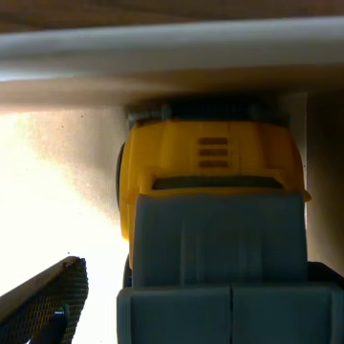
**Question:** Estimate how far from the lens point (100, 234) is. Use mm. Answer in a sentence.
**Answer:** The camera is separated from point (100, 234) by 141 mm.

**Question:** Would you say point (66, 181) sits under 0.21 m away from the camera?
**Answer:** yes

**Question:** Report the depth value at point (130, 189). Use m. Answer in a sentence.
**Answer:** Measured from the camera, point (130, 189) is 0.088 m away.

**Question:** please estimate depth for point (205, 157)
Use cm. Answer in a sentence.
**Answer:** Looking through the camera, point (205, 157) is about 8.4 cm away.

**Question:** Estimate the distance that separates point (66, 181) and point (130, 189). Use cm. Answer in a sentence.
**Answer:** The real-world distance between point (66, 181) and point (130, 189) is approximately 6.0 cm.

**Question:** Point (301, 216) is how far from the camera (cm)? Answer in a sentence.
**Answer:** Measured from the camera, point (301, 216) is 7.0 cm away.

